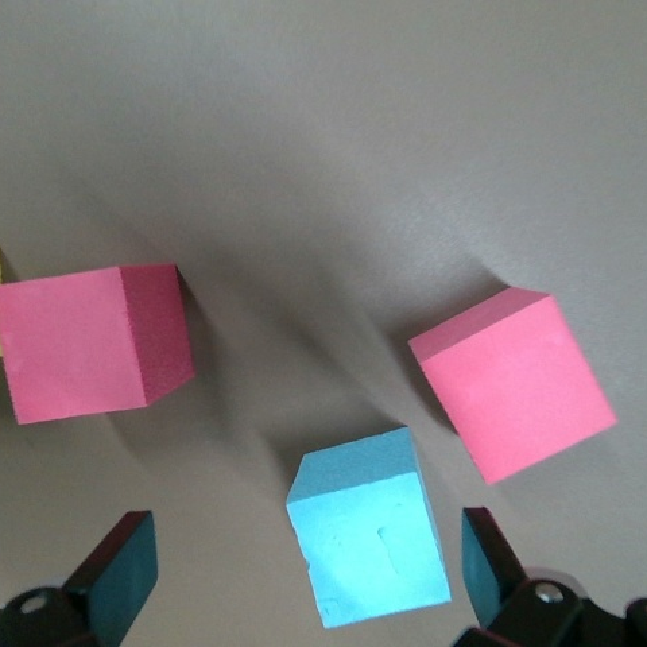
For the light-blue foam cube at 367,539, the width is 57 mm.
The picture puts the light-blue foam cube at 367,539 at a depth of 219 mm.
